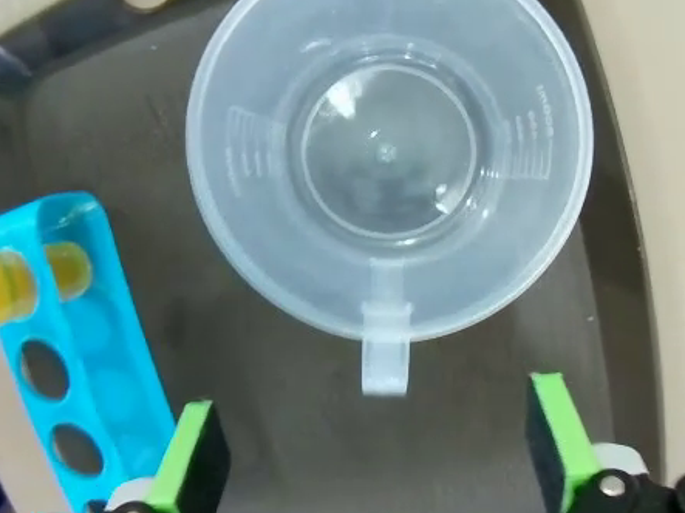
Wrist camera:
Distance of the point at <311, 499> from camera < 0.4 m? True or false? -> true
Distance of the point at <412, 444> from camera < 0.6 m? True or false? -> true
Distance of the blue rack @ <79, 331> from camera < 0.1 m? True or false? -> false
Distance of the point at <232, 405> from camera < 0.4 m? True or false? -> true
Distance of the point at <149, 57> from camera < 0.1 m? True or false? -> false
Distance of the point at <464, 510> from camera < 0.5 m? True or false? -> true
